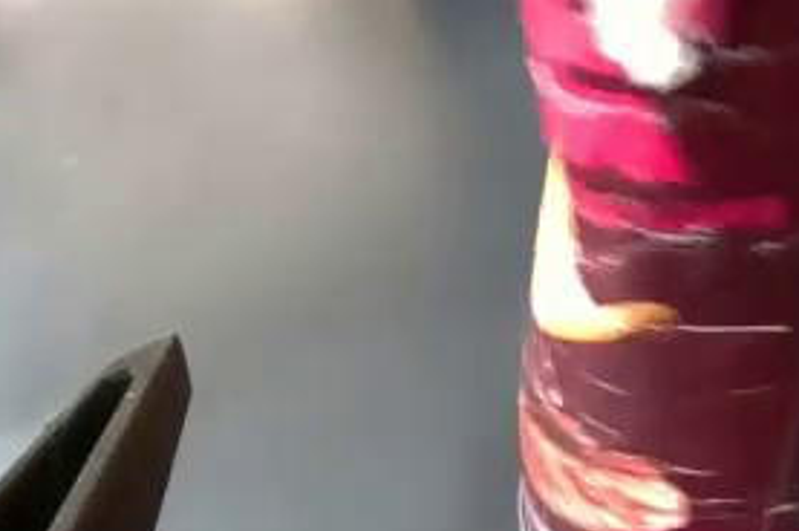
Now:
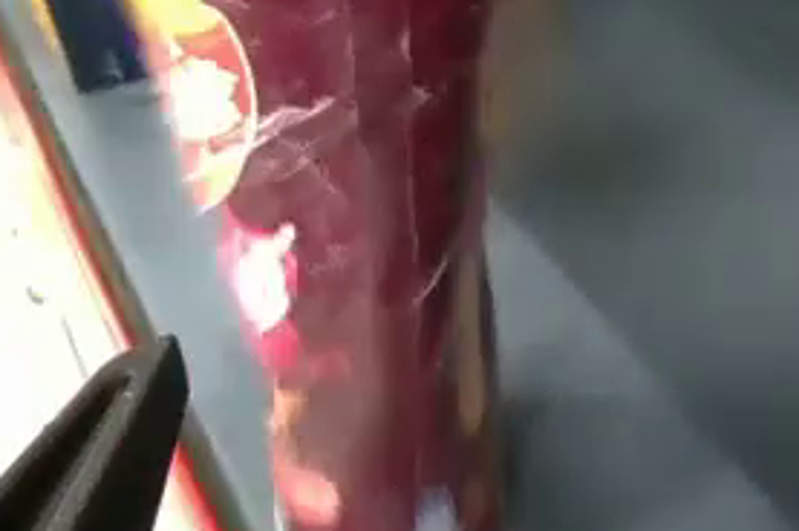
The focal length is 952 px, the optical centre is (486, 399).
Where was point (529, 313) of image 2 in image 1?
out of view
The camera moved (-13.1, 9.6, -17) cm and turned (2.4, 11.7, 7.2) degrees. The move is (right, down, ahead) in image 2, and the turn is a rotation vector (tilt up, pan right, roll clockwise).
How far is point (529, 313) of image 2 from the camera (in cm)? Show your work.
Match in image 1: out of view, so can't triangulate
Estimated depth ≈ 34.9 cm
